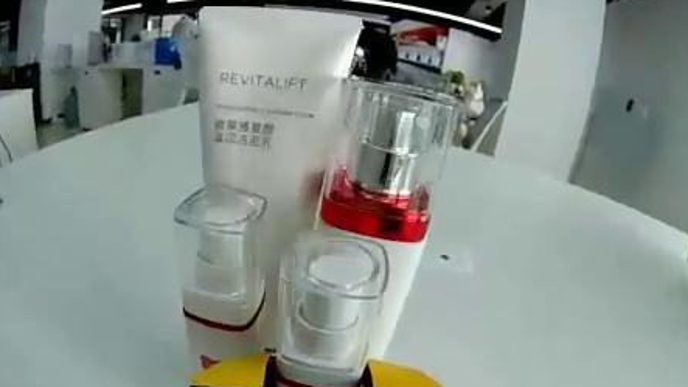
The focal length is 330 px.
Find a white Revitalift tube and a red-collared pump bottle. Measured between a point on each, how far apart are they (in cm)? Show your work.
White Revitalift tube: at (274, 64), depth ≈ 10.4 cm
Red-collared pump bottle: at (398, 126), depth ≈ 10.2 cm
Offset in the image plane ≈ 4.7 cm
Depth offset = 10.4 - 10.2 = 0.2 cm
Straight-line distance = √(offset in the image plane² + depth offset²) = √(4.7² + 0.2²) = 4.7 cm
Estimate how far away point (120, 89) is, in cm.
289.4
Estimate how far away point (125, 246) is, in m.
0.264
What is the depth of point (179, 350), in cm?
18.2
